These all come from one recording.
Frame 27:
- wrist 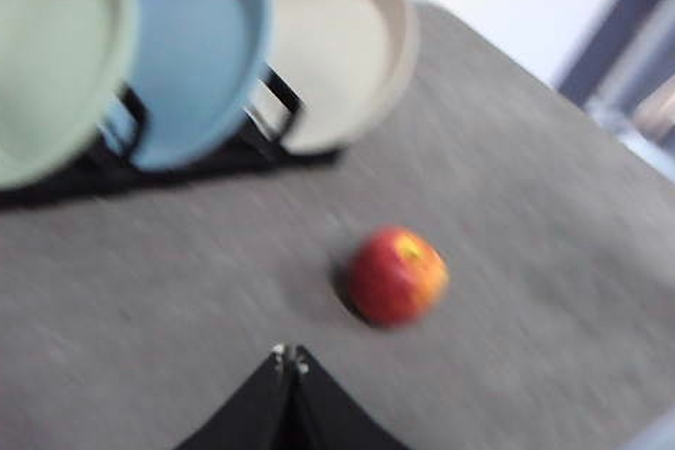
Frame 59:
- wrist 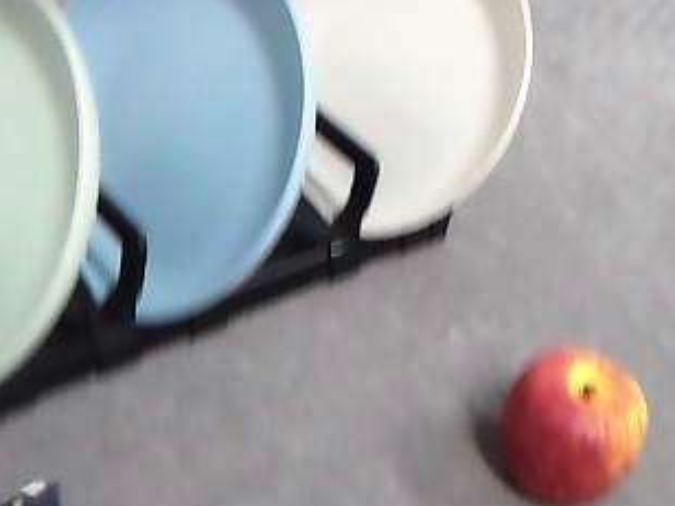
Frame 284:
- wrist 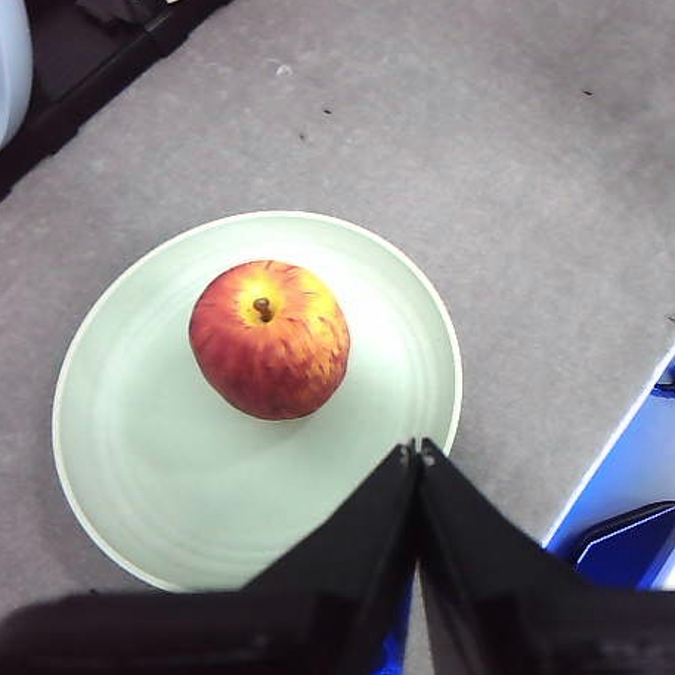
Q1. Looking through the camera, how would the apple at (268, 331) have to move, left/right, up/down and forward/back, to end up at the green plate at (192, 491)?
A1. 4.6 centimetres left; 7.9 centimetres down; 3.9 centimetres forward.

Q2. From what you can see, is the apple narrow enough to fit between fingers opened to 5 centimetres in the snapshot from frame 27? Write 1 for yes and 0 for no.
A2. 0

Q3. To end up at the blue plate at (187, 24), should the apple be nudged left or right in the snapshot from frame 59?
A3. Left.

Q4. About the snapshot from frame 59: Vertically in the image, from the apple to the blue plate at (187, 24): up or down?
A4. Up.

